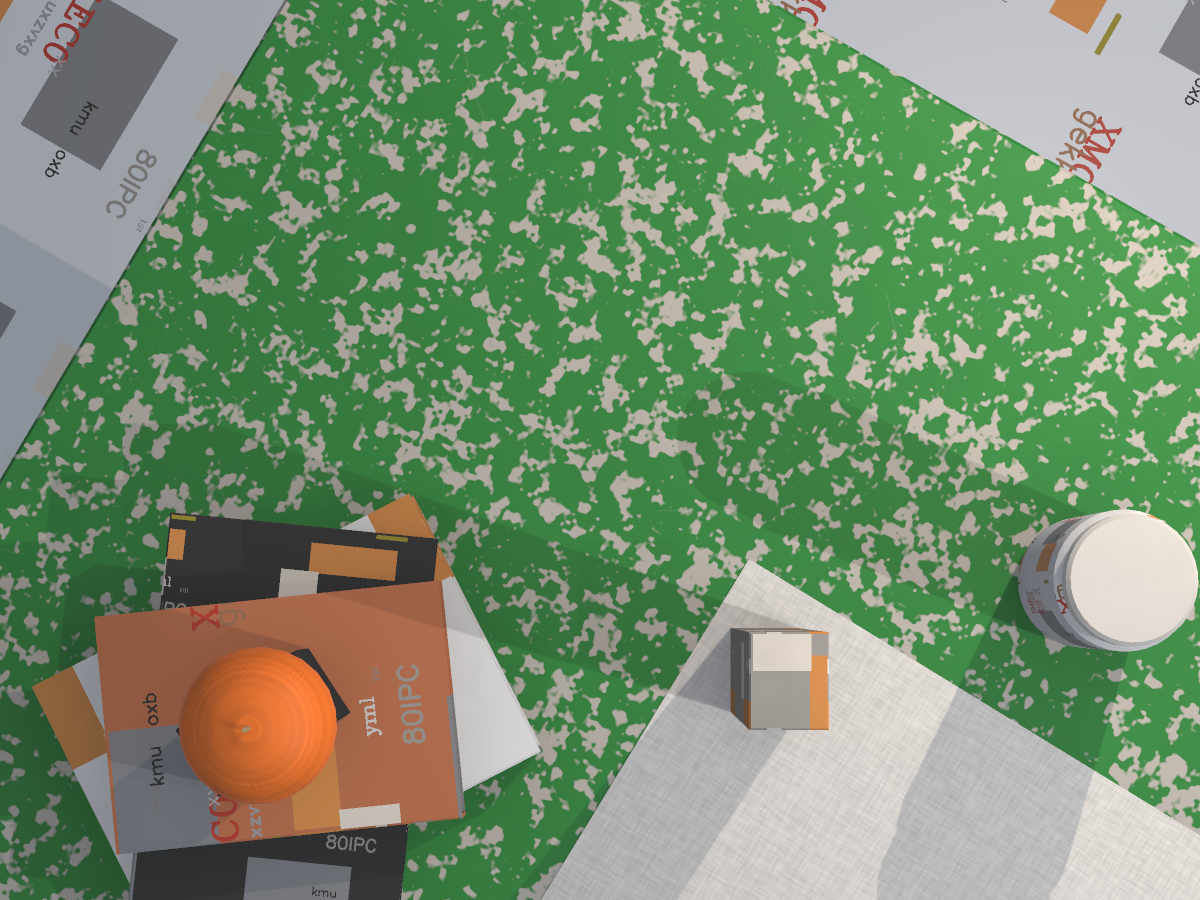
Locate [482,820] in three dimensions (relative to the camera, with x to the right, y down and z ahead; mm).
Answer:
(-62, 194, 1346)

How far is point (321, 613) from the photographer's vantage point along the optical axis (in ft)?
4.22

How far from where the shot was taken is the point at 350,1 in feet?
4.50

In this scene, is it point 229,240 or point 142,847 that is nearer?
point 142,847

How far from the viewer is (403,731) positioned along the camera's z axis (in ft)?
4.21

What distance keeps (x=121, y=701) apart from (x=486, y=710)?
0.18 m

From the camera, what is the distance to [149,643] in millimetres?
1287

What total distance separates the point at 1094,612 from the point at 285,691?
15.02 inches

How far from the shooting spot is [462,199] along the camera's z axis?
136.6 cm

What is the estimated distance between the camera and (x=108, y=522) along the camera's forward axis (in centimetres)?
135.7

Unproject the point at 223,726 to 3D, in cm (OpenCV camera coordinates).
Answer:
(-17.1, 12.6, 116.6)

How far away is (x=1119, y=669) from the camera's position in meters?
1.35

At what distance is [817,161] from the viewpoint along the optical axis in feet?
4.48

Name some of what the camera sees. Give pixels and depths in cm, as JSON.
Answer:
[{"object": "jar", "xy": [1108, 581], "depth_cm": 121.6}]

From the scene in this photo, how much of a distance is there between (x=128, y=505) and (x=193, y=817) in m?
0.18

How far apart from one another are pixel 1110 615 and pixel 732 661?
8.20 inches
